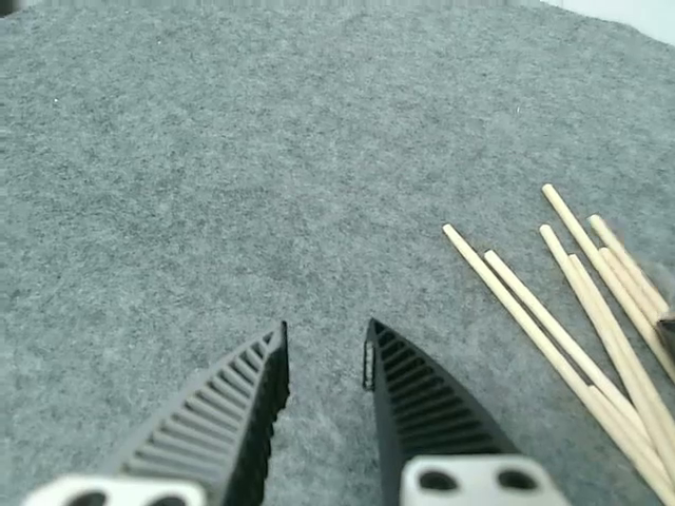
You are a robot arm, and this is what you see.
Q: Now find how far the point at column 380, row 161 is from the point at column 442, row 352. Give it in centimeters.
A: roughly 9.7 centimetres
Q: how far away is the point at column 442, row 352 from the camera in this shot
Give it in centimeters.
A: roughly 18.7 centimetres
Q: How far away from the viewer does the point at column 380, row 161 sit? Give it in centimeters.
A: roughly 23.4 centimetres
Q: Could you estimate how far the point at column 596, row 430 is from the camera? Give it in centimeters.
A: roughly 17.6 centimetres
